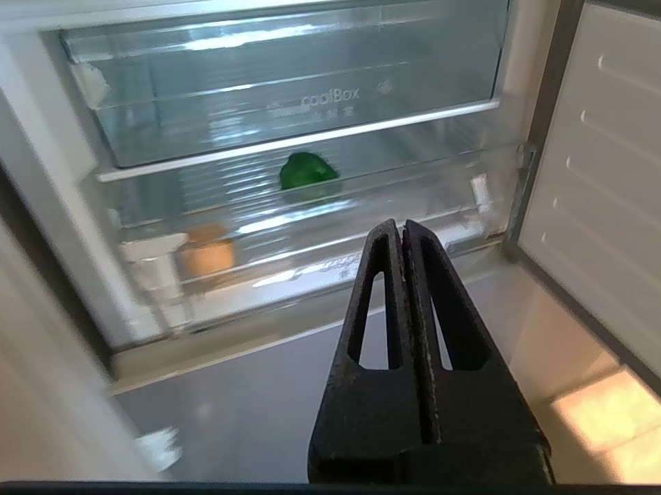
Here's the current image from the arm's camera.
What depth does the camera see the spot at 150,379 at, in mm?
568
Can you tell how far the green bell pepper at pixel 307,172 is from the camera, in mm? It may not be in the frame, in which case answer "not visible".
618
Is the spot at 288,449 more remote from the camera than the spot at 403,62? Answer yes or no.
Yes.
